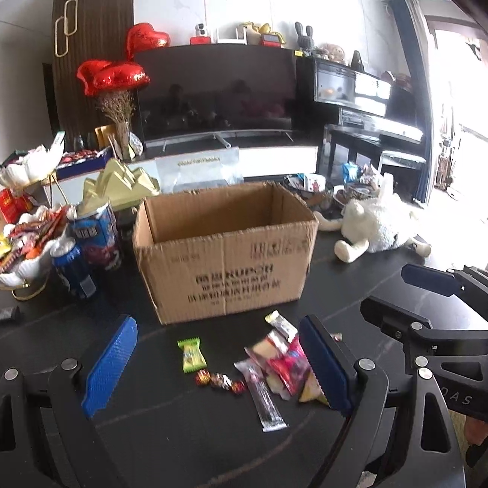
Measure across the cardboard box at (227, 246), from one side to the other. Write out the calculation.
Physical size ≈ 20.4 cm
Edge pixels: (217, 188), (238, 311)
Apparent size = √((238 − 217)² + (311 − 188)²) = 125 px
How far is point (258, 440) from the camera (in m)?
0.20
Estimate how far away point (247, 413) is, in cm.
23.2
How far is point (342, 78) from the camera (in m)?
1.20
